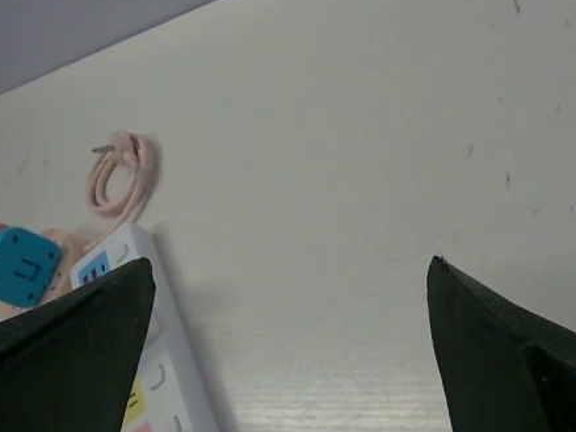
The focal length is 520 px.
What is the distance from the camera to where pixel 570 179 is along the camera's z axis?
311mm

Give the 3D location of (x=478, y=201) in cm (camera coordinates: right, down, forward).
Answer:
(12.6, -1.0, 33.6)

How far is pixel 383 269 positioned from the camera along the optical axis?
1.143 feet

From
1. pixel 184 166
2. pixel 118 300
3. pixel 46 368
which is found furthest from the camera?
pixel 184 166

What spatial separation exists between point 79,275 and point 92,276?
0.02 meters

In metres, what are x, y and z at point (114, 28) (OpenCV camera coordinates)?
(-0.227, -0.246, 0.677)

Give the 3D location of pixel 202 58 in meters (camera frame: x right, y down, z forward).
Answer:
(-0.095, -0.176, 0.579)

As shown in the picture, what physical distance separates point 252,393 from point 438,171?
0.20 m

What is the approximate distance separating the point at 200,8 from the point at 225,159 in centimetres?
25.9

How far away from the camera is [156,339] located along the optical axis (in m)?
0.38

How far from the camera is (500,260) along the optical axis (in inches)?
12.23

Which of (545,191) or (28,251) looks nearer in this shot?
(545,191)

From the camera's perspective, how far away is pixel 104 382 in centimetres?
11.7

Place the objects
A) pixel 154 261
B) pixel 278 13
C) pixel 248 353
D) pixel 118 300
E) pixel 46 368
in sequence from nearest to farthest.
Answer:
pixel 46 368
pixel 118 300
pixel 248 353
pixel 154 261
pixel 278 13

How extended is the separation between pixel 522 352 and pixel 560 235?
252 millimetres

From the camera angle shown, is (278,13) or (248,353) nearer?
(248,353)

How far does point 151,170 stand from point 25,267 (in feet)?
0.48

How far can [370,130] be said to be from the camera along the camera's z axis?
1.340 feet

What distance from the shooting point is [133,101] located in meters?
0.61

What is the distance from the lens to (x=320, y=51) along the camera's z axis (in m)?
0.48

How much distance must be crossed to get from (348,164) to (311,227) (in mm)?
58

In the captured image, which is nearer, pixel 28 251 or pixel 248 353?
pixel 248 353

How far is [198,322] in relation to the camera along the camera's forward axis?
40.9 cm
